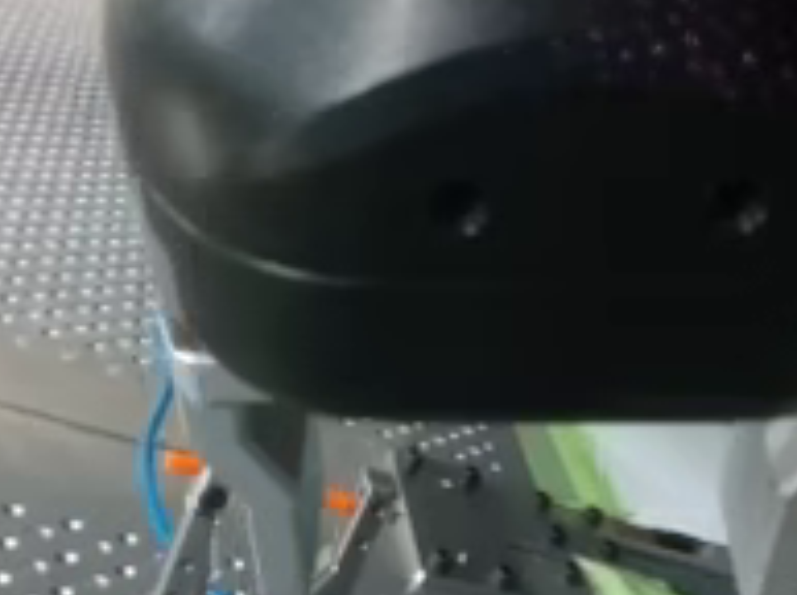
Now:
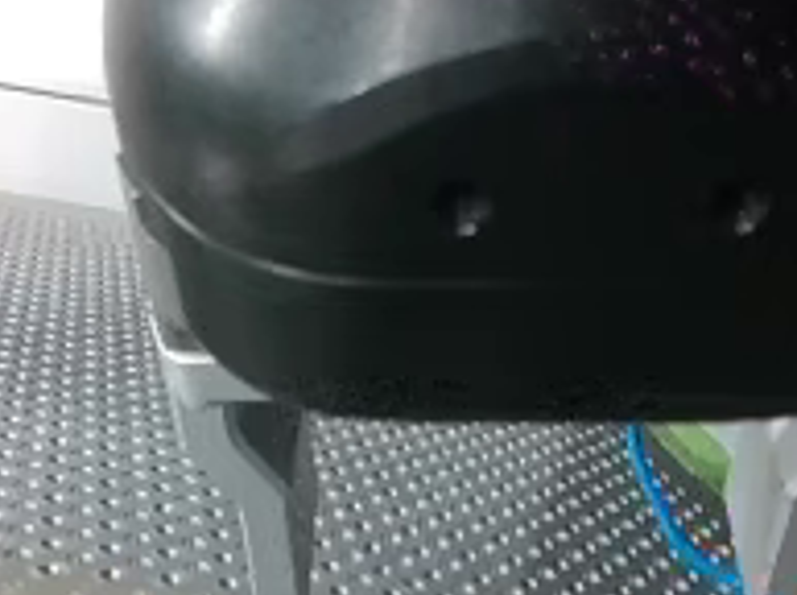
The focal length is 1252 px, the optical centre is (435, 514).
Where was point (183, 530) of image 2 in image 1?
[12, 277]
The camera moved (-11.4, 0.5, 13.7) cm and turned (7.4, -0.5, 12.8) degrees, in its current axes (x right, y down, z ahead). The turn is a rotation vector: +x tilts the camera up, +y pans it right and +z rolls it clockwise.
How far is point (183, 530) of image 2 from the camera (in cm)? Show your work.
Same point in image 1: (12, 277)
Lens distortion: small
Corrected for the turn = (12, 277) rotated by (-7.4, 0.5, -12.8) degrees = (5, 537)
Shift in x = 5 - 183 = -178 px
Pixels from centre = 5 - 435 = -430 px
Depth = (focal length * move right - pixels from centre * move ahead) / shift = (1252 * (-11.4) - (-430) * 13.7) / (-178) = (-14272.8 - (-5891)) / (-178) = -8381.8 / (-178) = 47.1 cm
